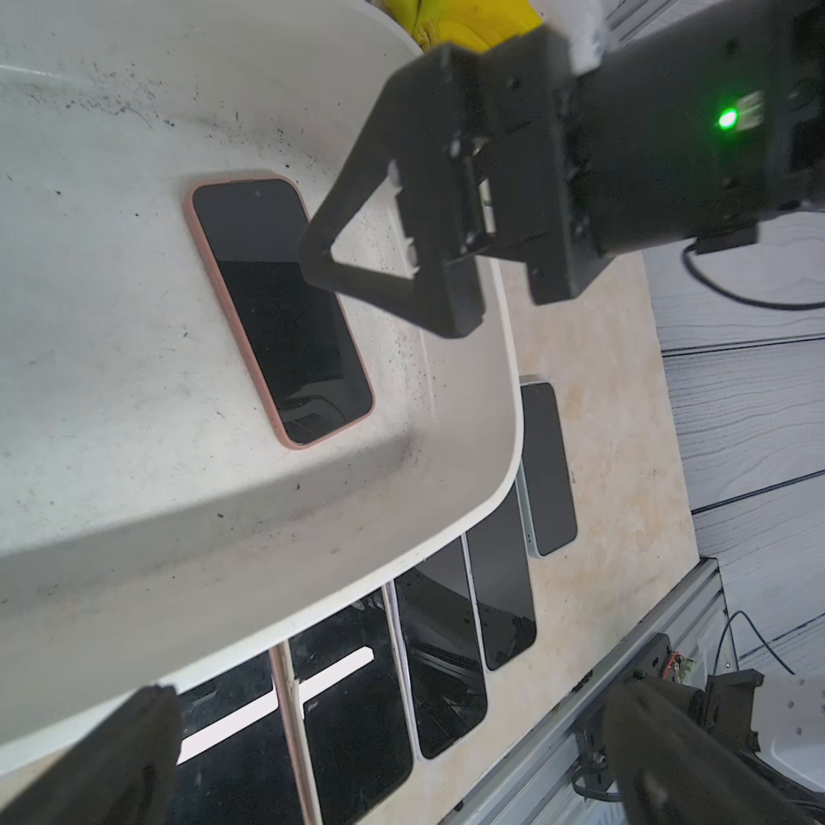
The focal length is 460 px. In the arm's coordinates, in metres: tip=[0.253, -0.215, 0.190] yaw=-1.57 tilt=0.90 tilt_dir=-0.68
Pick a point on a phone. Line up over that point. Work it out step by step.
Phone: pixel (283, 313)
Where the gripper would land: (163, 595)
Offset right in the picture ≈ 0.055 m
Offset up in the picture ≈ 0.147 m
Picture right, in the arm's axes = (cos(yaw), sin(yaw)) = (cos(-1.57), sin(-1.57)) = (0.001, -1.000)
Picture up, in the arm's axes = (-sin(yaw), cos(yaw)) = (1.000, 0.001)
Move = offset right × picture right + offset up × picture up = 0.055 × (0.001, -1.000) + 0.147 × (1.000, 0.001) = (0.147, -0.055) m
Goal = tip + move = (0.253, -0.215) + (0.147, -0.055) = (0.400, -0.270) m
Distance to move = √(0.147² + (-0.055)²) = 0.157 m
Lined up already (within 0.02 m)? 0.157 ≥ 0.02, so no
